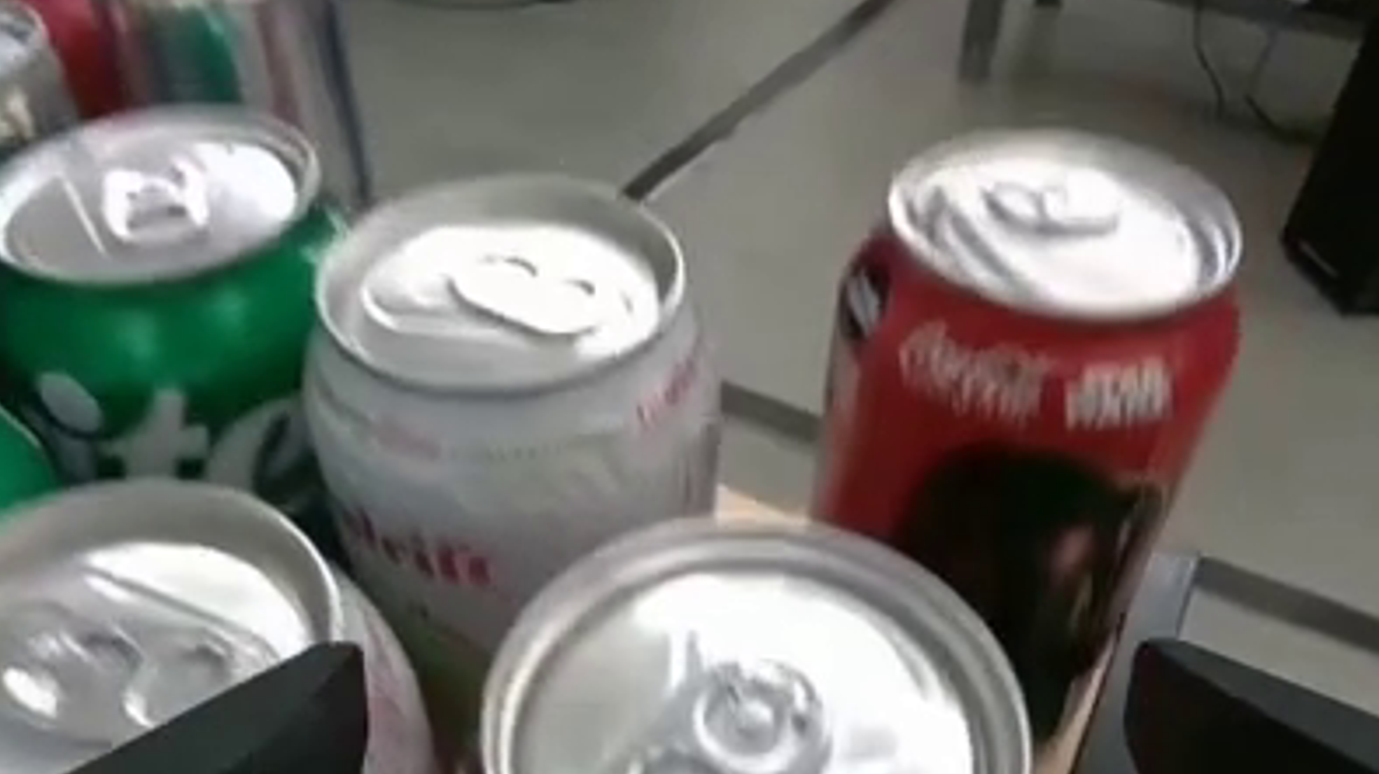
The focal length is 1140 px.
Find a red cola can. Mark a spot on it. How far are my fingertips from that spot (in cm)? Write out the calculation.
Where the fingertips would meet: at (775, 696), depth: about 10.9 cm
Red cola can: at (1034, 316), depth: about 16.6 cm
Forward = object depth - fingertip depth = 16.6 - 10.9 = 5.7 cm
Right of the fingertips: about 4.3 cm
Down from the fingertips: about -4.5 cm
Straight-line distance = sqrt(forward^2 + right^2 + down^2) = sqrt(5.7^2 + 4.3^2 + (-4.5)^2) = 8.4 cm
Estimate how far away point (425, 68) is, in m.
2.742
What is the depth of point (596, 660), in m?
0.119
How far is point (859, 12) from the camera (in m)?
2.981
